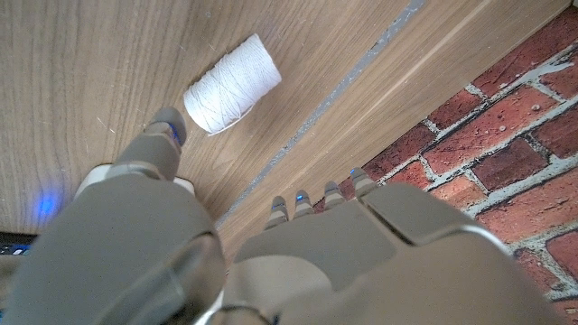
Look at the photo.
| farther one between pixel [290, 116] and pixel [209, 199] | pixel [209, 199] |
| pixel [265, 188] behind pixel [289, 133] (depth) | 4.6 inches |
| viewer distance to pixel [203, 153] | 12.6 inches |
